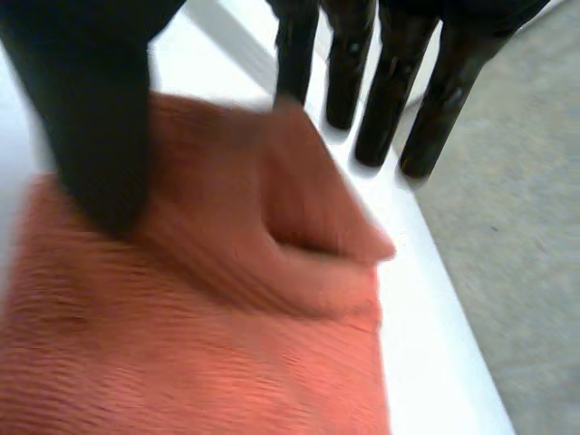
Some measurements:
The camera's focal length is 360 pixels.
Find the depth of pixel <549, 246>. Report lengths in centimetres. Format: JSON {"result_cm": 53.2}
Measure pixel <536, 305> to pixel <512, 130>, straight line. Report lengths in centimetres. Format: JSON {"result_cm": 31.6}
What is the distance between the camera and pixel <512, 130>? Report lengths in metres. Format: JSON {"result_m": 0.641}
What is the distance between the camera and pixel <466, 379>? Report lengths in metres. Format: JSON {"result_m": 0.426}
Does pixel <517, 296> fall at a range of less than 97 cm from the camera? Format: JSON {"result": true}
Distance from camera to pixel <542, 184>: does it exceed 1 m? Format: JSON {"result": false}
